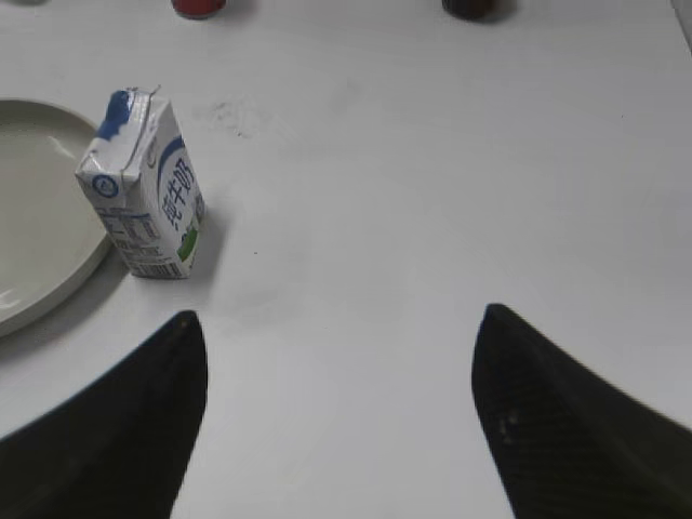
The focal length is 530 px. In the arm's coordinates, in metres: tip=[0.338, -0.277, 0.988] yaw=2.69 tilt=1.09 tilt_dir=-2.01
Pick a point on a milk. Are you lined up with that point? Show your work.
Milk: at (144, 187)
Going straight down, the gripper lands at: (345, 516)
Error right in the image ≈ -0.095 m
Error up in the image ≈ 0.126 m
Image right, in the arm's axes = (cos(yaw), sin(yaw)) = (cos(2.69), sin(2.69)) = (-0.900, 0.436)
Image up, in the arm's axes = (-sin(yaw), cos(yaw)) = (-0.436, -0.900)
Move = error right × image right + error up × image up = -0.095 × (-0.900, 0.436) + 0.126 × (-0.436, -0.900) = (0.031, -0.155) m
Target = tip + move = (0.338, -0.277) + (0.031, -0.155) = (0.369, -0.432) m
Length of the move = √(0.031² + (-0.155)²) = 0.158 m
Lined up (within 0.02 m)? 0.158 ≥ 0.02, so no
